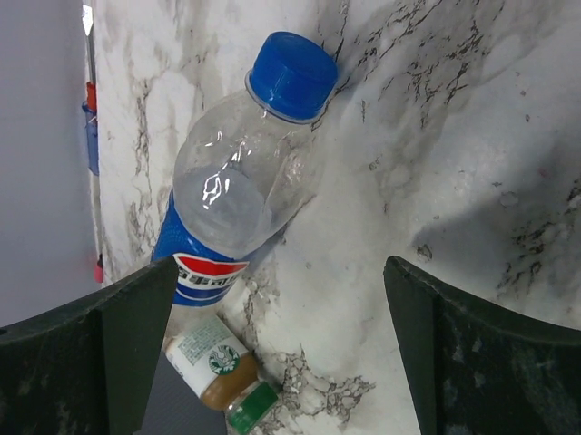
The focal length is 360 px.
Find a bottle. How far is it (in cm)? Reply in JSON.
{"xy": [209, 357], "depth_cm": 27.7}
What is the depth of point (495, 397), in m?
0.067
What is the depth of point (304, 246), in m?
0.205
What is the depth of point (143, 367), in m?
0.117
